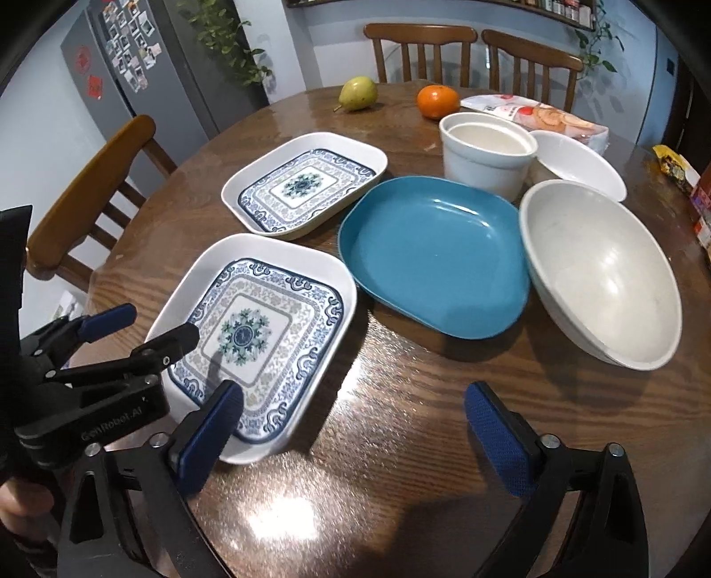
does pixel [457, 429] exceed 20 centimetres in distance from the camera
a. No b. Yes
a. No
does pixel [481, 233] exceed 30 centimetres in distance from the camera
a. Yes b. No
b. No
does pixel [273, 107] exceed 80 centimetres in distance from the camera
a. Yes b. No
b. No
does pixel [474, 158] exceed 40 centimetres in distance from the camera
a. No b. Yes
a. No
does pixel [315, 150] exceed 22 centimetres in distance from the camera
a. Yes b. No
a. Yes
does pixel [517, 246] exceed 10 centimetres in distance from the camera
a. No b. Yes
b. Yes
